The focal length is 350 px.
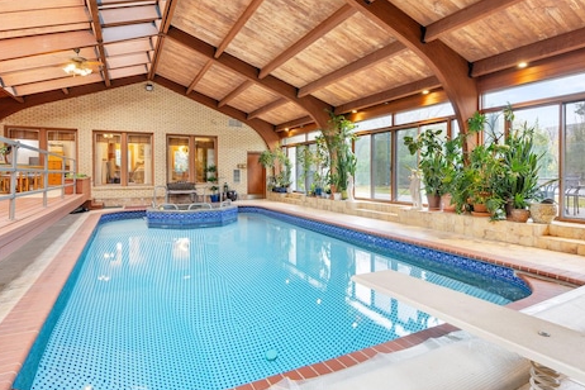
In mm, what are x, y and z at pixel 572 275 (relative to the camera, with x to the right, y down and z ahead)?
(2781, 789, 3362)

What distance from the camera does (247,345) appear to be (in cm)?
270

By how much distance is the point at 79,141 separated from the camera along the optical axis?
11.0 meters

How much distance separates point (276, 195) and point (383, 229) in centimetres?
702

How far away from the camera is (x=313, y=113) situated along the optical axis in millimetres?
9626

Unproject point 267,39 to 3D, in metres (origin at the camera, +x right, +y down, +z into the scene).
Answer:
(-0.50, -3.28, 7.19)

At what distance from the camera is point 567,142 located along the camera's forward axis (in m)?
5.18

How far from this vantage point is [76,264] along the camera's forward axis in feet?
14.3

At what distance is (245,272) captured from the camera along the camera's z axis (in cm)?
453

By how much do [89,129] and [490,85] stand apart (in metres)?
11.1

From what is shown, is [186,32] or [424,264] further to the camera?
[186,32]

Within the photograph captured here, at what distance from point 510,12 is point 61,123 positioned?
11817 millimetres

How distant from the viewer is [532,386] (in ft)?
5.18

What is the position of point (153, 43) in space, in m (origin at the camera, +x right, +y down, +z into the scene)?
(-3.57, -3.94, 8.97)

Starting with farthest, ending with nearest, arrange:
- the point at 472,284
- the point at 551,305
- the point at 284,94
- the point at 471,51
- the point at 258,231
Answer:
the point at 284,94 > the point at 258,231 > the point at 471,51 > the point at 472,284 > the point at 551,305

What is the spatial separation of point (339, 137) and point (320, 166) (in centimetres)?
150

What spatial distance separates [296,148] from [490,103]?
25.6ft

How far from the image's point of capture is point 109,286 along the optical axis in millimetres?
4017

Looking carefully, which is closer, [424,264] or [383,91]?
[424,264]

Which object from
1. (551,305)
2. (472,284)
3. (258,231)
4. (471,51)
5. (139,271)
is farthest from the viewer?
(258,231)

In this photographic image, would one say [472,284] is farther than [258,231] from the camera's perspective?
No

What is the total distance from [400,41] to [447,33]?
2.52 ft

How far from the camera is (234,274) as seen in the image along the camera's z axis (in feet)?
14.7
